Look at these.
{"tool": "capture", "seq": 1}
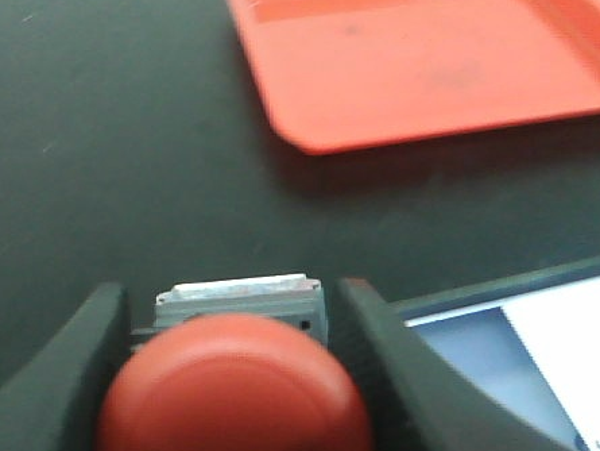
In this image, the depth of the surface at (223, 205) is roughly 47.1 cm.
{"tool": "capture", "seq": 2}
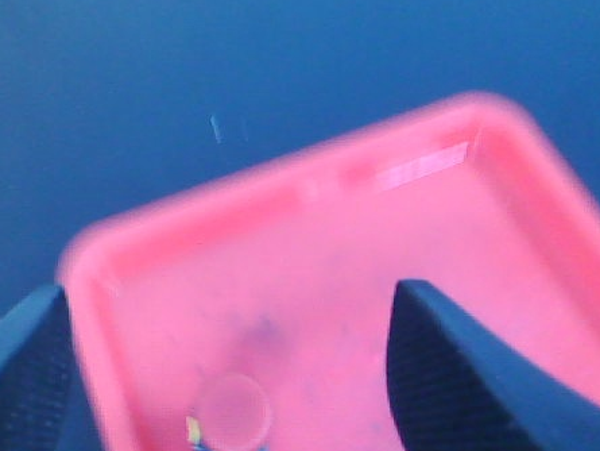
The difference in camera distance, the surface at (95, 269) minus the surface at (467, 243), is -6.7 cm.
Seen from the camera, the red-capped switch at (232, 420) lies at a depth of 33.6 cm.
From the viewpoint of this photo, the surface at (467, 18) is 58.8 cm away.
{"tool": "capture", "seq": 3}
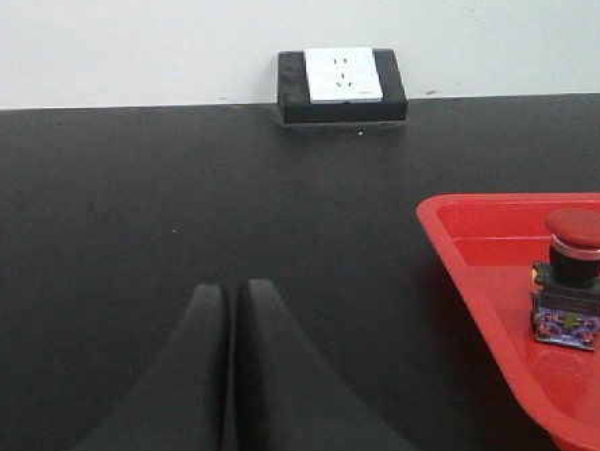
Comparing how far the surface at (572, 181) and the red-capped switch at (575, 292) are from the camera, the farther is the surface at (572, 181).
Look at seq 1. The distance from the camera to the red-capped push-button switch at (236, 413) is 9.2 cm.
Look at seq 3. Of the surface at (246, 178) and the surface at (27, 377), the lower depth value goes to the surface at (27, 377).
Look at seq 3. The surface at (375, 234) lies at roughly 55.0 cm from the camera.
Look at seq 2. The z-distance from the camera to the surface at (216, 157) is 49.9 cm.
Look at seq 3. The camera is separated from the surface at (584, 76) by 90.9 cm.
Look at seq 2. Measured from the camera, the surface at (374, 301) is 45.4 cm away.
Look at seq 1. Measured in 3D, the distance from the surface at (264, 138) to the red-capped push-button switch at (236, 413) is 43.8 cm.
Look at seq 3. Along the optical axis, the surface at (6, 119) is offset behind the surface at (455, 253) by 33.8 cm.
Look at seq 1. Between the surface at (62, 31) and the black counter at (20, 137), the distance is 15.0 cm.
